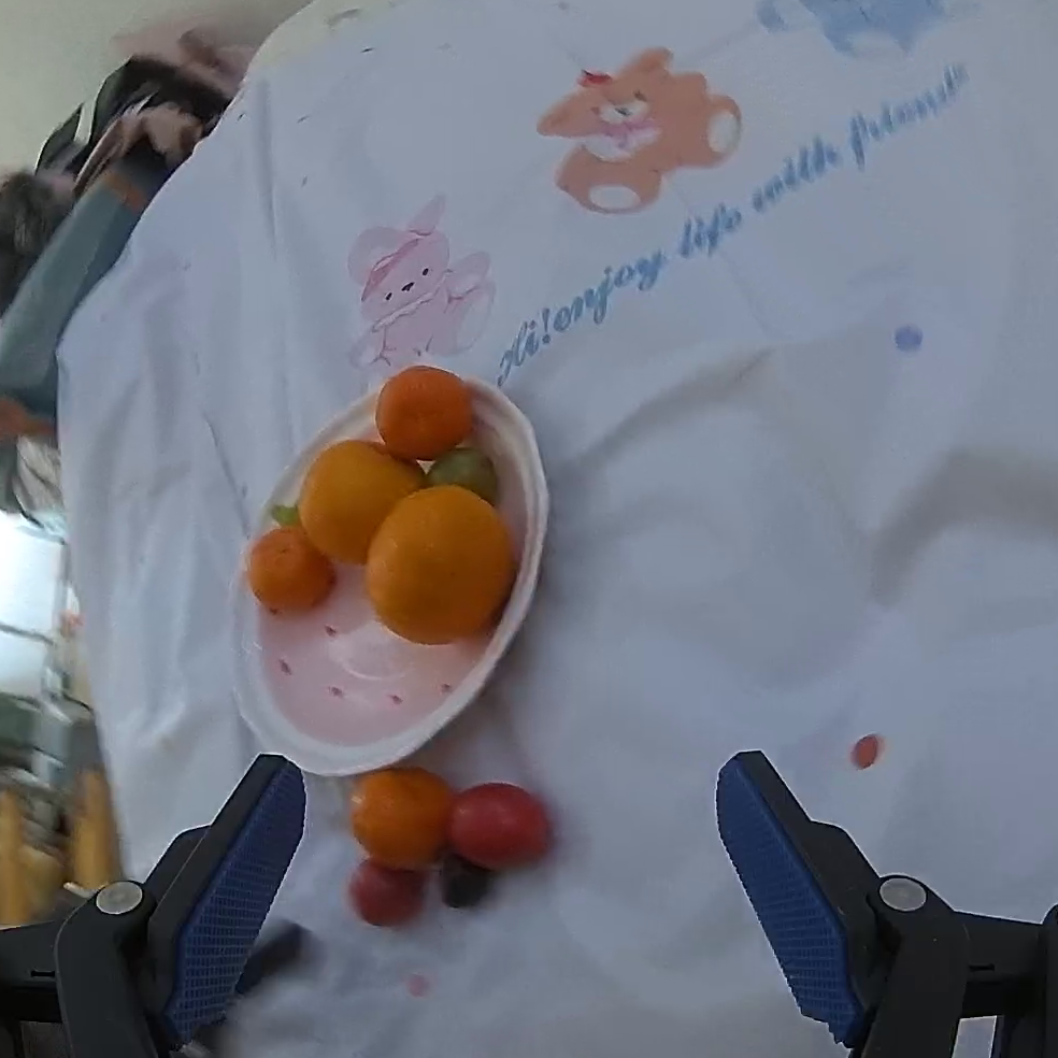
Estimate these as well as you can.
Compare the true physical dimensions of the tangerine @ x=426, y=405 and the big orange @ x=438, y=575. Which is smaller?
The tangerine.
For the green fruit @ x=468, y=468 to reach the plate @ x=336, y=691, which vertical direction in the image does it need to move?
Down.
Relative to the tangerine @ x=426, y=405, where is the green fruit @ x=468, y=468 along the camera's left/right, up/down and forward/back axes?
Right by 2 centimetres, down by 3 centimetres, forward by 1 centimetre.
